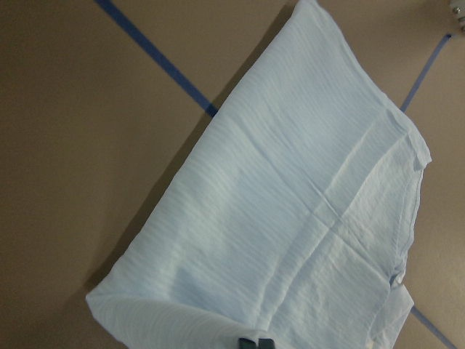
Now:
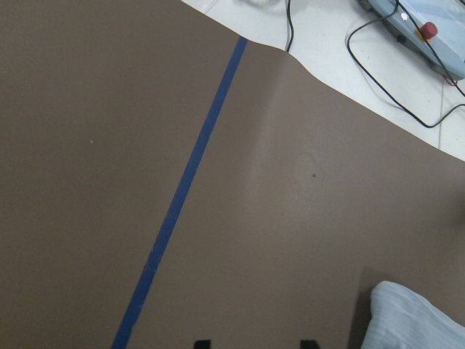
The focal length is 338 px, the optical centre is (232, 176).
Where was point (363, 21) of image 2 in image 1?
out of view
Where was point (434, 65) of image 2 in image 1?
out of view
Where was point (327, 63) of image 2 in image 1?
out of view
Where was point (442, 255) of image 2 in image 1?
[389, 22]
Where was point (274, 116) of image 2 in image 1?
out of view
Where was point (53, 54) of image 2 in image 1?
out of view
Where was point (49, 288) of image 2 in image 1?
out of view
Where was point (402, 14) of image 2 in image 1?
out of view
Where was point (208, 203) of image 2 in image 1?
out of view
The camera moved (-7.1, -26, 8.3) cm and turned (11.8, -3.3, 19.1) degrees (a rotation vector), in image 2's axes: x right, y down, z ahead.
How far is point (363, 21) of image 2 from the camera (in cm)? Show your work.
In image 1: out of view, so can't triangulate
Depth by eye ≈ 61.9 cm
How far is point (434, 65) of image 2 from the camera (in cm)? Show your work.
In image 1: out of view, so can't triangulate
Depth by eye ≈ 64.7 cm
